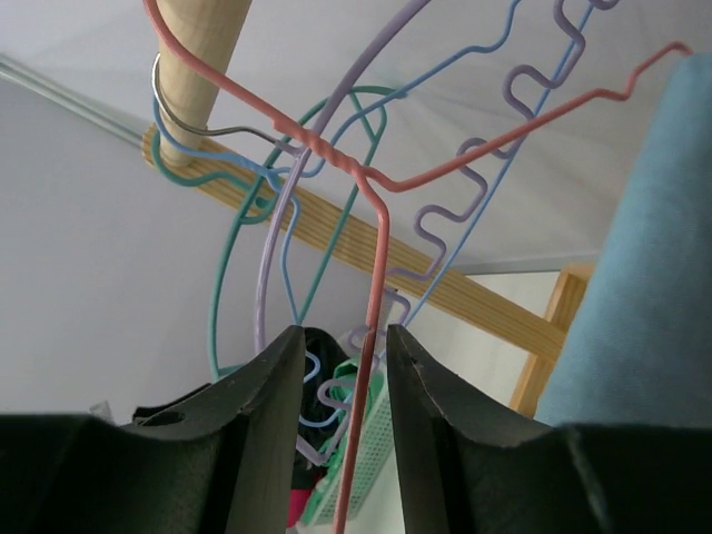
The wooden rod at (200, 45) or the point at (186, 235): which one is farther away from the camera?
point at (186, 235)
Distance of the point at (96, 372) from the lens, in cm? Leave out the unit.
86.2
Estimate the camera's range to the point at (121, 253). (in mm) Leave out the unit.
886
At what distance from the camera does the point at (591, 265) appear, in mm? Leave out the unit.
582
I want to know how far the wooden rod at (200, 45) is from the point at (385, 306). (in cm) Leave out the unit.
97.5
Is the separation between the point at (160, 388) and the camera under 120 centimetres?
yes
